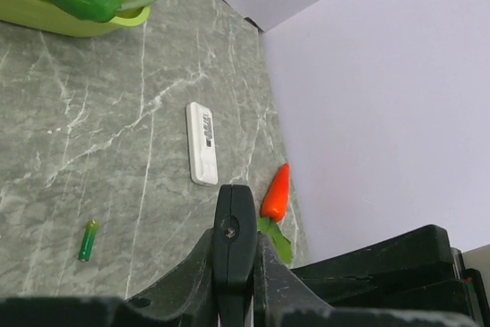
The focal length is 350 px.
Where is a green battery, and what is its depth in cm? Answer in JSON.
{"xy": [91, 227], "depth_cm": 37.0}
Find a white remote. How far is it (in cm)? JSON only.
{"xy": [199, 115], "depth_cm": 54.7}
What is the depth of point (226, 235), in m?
0.107
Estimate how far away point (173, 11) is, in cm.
59.0
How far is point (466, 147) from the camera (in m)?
0.644
